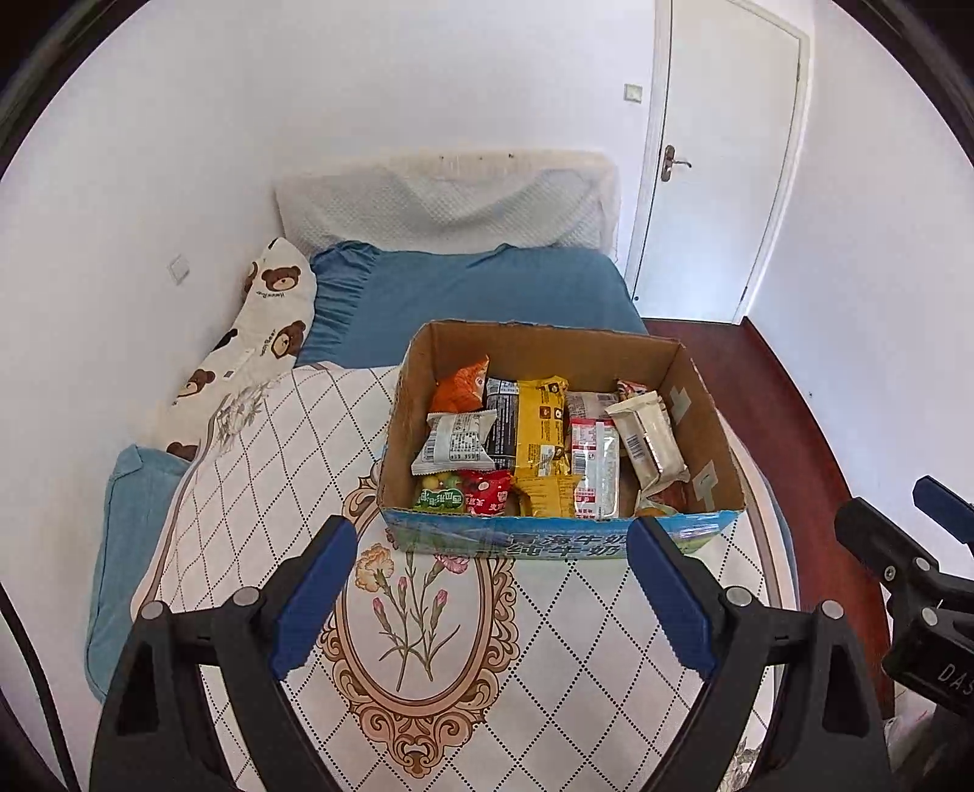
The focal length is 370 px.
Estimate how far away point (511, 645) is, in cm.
30.8
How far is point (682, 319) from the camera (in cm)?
198.8
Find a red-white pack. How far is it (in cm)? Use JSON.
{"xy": [594, 470], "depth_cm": 39.8}
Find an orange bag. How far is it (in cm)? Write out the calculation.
Position in the image: (460, 390)
Edge pixels: (438, 383), (484, 388)
Size in pixels = √((484 − 438)² + (388 − 383)²) = 46 px
Actual size ≈ 5.6 cm
Depth = focal length × actual size ÷ size in pixels = 370 × 5.6 ÷ 46 = 45.0 cm
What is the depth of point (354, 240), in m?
1.497
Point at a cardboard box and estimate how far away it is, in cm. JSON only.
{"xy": [548, 544], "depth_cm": 32.0}
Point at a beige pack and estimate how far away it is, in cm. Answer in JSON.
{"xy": [649, 439], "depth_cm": 38.3}
